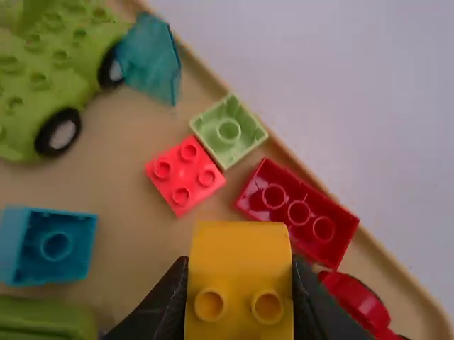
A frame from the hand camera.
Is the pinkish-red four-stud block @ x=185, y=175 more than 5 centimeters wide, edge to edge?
No.
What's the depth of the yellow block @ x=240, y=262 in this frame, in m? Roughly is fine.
0.09 meters or so.
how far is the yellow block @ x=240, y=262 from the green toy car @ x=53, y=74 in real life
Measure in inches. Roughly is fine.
Looks like 5 inches.
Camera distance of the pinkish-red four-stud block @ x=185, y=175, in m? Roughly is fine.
Depth: 0.14 meters.
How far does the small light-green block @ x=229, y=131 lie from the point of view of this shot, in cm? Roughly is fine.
I'd estimate 16 centimeters.
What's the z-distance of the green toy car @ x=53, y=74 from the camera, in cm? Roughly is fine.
Somewhere near 14 centimeters.
